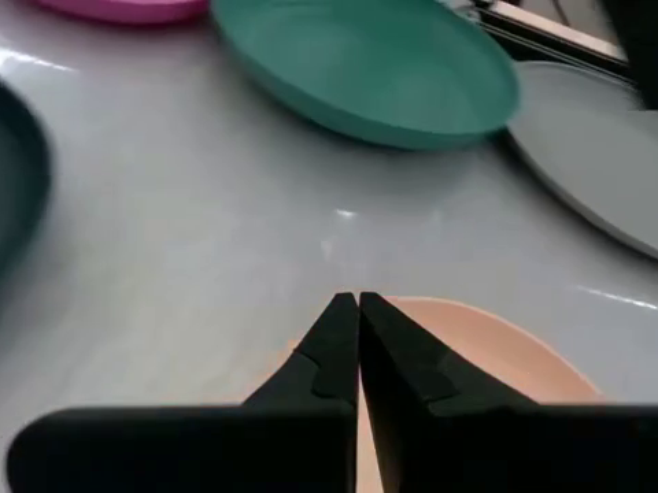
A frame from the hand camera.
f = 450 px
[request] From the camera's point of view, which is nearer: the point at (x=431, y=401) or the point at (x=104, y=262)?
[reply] The point at (x=431, y=401)
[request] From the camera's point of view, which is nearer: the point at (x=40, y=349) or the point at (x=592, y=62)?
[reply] The point at (x=40, y=349)
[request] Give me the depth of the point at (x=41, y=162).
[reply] 20.6cm
